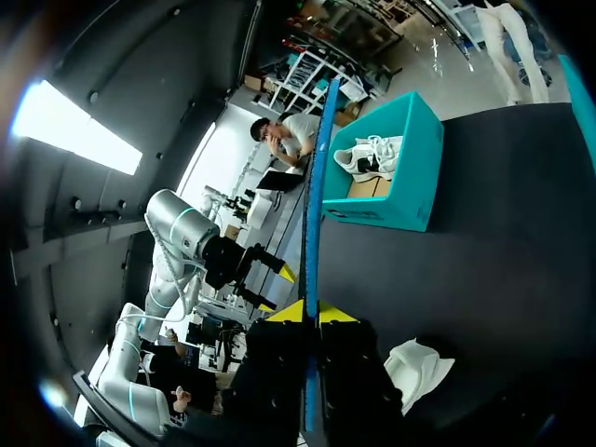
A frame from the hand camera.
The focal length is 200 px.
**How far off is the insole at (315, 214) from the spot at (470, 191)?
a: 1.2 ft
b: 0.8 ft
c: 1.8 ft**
a: 1.2 ft

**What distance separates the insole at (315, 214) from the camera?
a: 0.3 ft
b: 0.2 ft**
a: 0.3 ft

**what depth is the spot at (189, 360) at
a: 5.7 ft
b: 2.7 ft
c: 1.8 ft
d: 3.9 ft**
a: 5.7 ft

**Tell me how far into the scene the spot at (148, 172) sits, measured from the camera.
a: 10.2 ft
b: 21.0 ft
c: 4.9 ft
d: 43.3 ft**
a: 10.2 ft

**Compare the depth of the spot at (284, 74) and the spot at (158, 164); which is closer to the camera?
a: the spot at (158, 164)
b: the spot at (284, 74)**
b: the spot at (284, 74)

